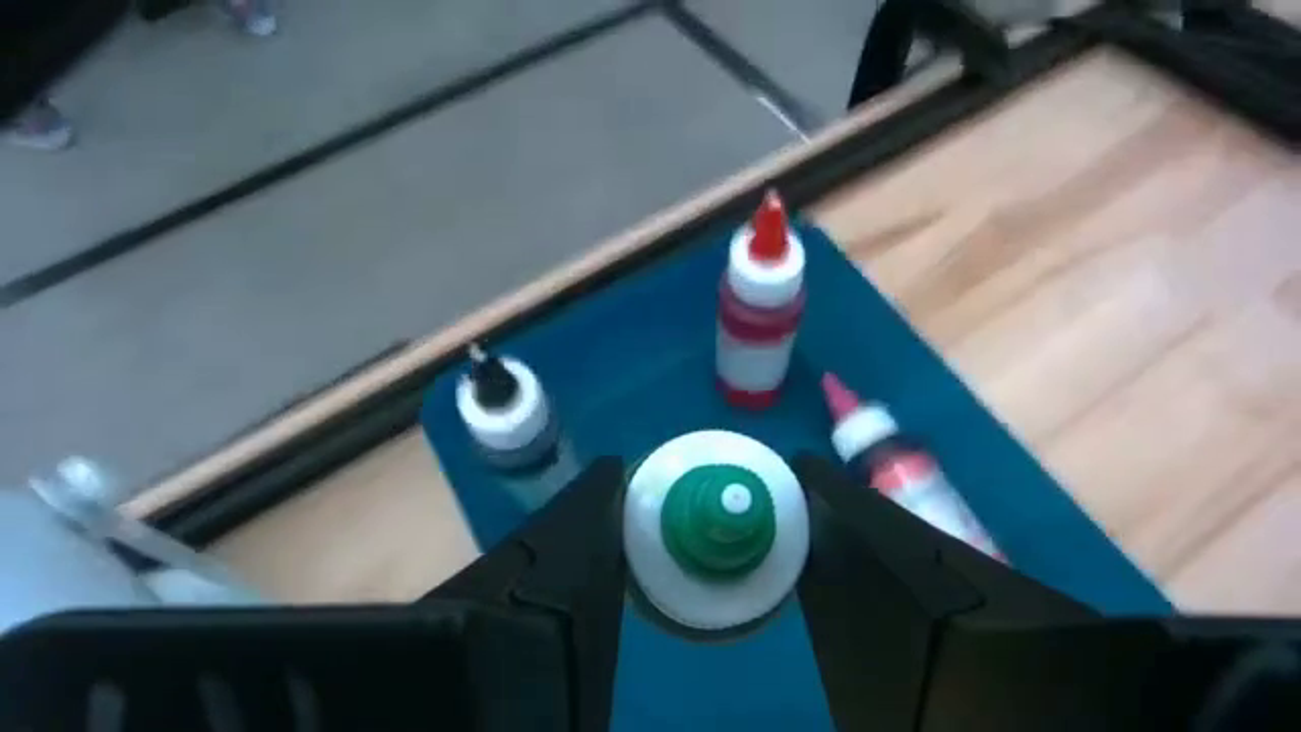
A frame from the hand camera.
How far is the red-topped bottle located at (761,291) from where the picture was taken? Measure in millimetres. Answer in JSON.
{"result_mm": 244}
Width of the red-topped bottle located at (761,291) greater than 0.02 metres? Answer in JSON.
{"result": true}
